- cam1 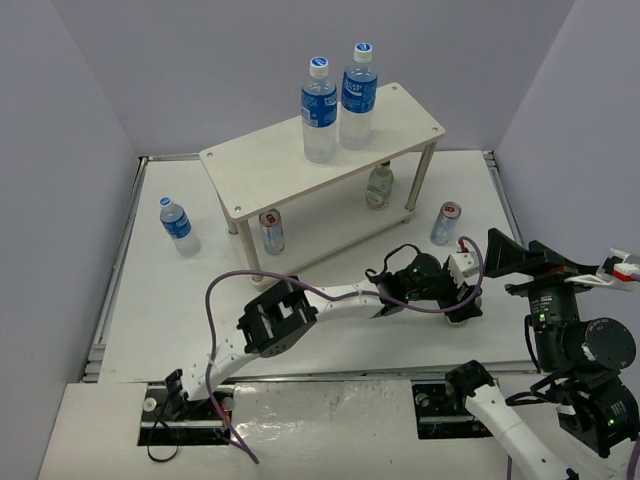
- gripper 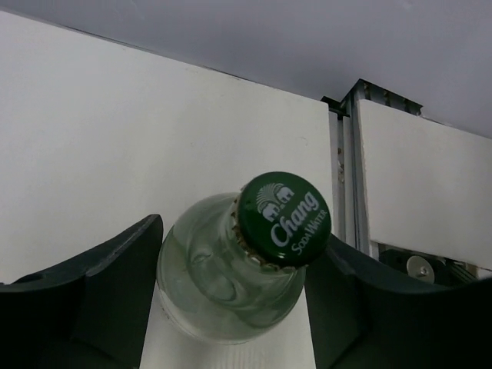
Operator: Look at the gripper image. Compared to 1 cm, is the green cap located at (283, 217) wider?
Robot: Yes.
